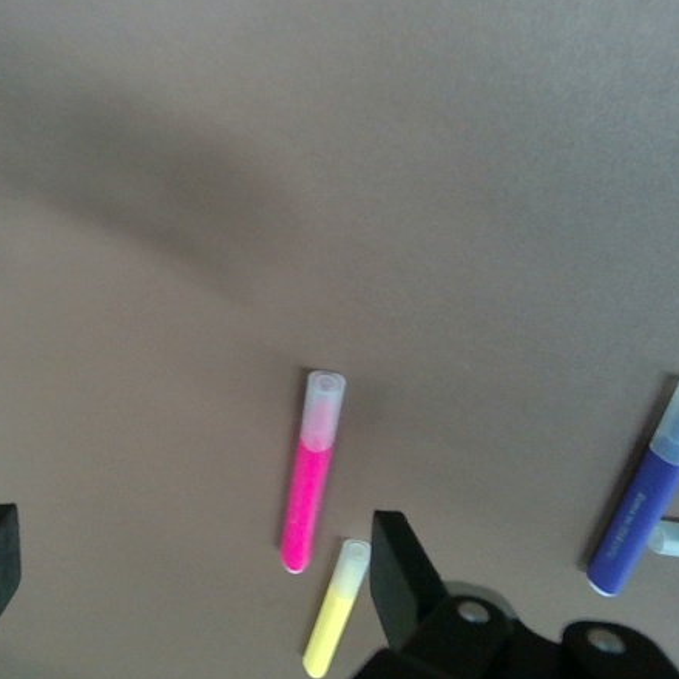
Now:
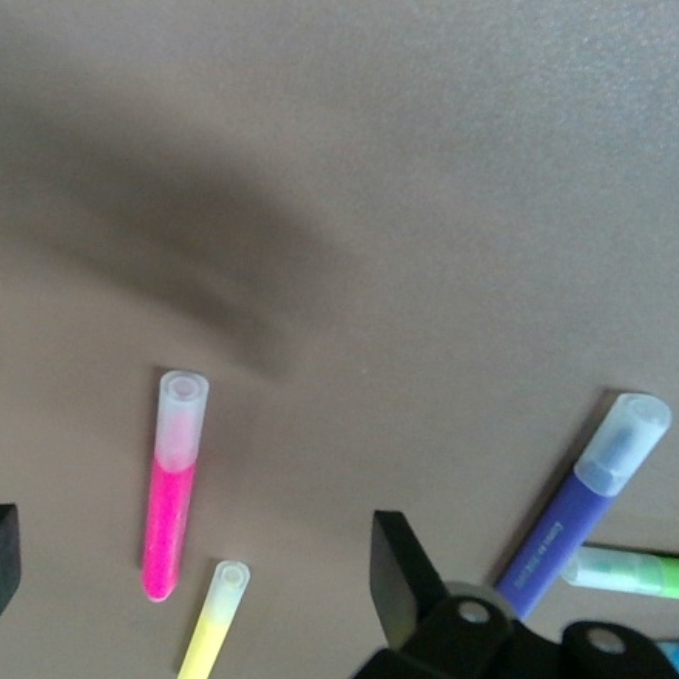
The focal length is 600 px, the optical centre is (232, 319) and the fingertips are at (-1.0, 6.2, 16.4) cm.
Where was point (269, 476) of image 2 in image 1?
[391, 457]
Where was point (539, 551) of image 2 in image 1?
[626, 522]
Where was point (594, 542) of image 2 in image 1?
[674, 517]
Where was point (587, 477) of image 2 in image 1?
[661, 451]
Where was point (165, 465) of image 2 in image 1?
[310, 445]
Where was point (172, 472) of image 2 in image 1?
[314, 452]
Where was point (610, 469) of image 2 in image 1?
out of view
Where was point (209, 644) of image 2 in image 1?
[336, 616]
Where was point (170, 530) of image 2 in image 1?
[309, 504]
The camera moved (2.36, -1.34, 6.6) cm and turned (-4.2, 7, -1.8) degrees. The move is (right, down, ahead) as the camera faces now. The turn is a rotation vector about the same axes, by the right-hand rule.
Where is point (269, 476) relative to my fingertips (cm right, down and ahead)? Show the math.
Same point in image 1: (391, 457)
Lens distortion: small
With the camera's turn undone = (391, 457) rotated by (4.2, -7, 1.8) degrees = (309, 412)
Shift in y = 412 − 476 = -64 px
Pixels from centre = 412 − 319 = 93 px
Depth = (focal length × move down − pixels from centre × move ahead) ÷ shift = (600 × (-1.34) − 93 × 6.6) ÷ (-64) = (-804 − 613.8) ÷ (-64) = -1417.8 ÷ (-64) = 22.2 cm
Right of the camera = (x − centre x) × depth ÷ focal length = (269 − 232) × 22.2 ÷ 600 = 1.4 cm
Down from the camera = (y − centre y) × depth ÷ focal length = (476 − 319) × 22.2 ÷ 600 = 5.8 cm
Offset = (right, down, depth) − fingertips = (1.4, 5.8, 22.2) − (-1.0, 6.2, 16.4) = (2.4, -0.4, 5.8) cm
Between the fingers? no
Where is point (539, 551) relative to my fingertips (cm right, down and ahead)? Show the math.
Same point in image 1: (626, 522)
Lens distortion: small
With the camera's turn undone = (626, 522) rotated by (4.2, -7, 1.8) degrees = (516, 472)
Shift in y = 472 − 551 = -79 px
Pixels from centre = 472 − 319 = 153 px
Depth = (focal length × move down − pixels from centre × move ahead) ÷ shift = (600 × (-1.34) − 153 × 6.6) ÷ (-79) = (-804 − 1009.8) ÷ (-79) = -1813.8 ÷ (-79) = 23.0 cm
Right of the camera ≈ 11.9 cm
Down from the camera ≈ 9.0 cm
Offset = (right, down, depth) − fingertips = (11.9, 9.0, 23.0) − (-1.0, 6.2, 16.4) = (12.9, 2.8, 6.6) cm
Between the fingers? no
